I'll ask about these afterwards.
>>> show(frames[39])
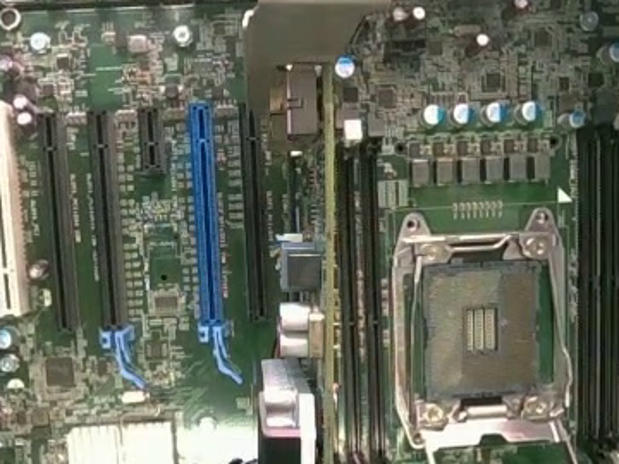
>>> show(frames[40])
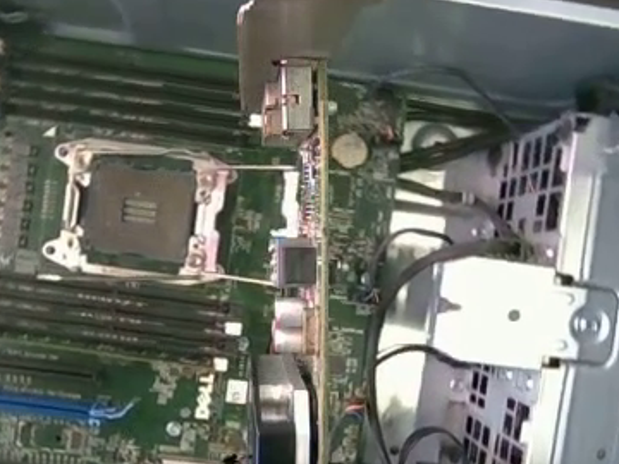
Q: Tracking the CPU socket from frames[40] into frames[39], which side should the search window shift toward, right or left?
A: right
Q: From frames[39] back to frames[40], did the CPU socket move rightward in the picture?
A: no
